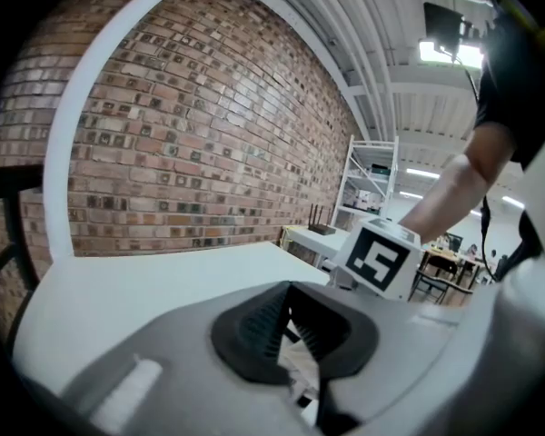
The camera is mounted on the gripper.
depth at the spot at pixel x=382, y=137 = 215.8 cm
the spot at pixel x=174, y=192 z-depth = 54.6 cm
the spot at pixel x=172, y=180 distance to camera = 52.5 cm
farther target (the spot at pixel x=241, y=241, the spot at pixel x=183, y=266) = The spot at pixel x=241, y=241
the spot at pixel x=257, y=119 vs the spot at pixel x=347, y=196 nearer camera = The spot at pixel x=257, y=119
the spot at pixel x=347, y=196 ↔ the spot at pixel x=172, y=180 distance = 215.7 cm
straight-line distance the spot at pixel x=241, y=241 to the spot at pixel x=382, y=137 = 343.3 cm
